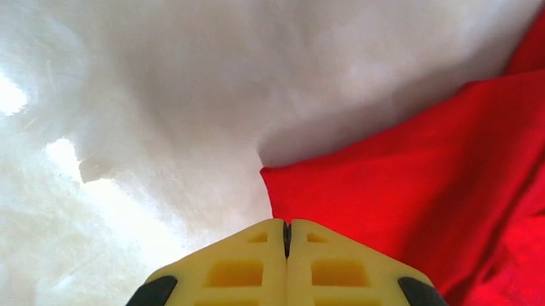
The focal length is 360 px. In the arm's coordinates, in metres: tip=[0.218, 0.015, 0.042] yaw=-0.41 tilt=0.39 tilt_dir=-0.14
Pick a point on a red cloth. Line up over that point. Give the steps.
Red cloth: pixel (464, 192)
Where the gripper would land: (251, 177)
Offset right in the picture ≈ 0.064 m
Offset up in the picture ≈ -0.003 m
Picture right, in the arm's axes = (cos(yaw), sin(yaw)) = (cos(-0.41), sin(-0.41)) = (0.917, -0.399)
Picture up, in the arm's axes = (-sin(yaw), cos(yaw)) = (0.399, 0.917)
Move = offset right · picture right + offset up · picture up = 0.064 · (0.917, -0.399) + (-0.003) · (0.399, 0.917) = (0.057, -0.028) m
Target = tip + move = (0.218, 0.015) + (0.057, -0.028) = (0.275, -0.013) m
Distance to move = √(0.057² + (-0.028)²) = 0.064 m
Already lined up (within 0.02 m)? 0.064 ≥ 0.02, so no
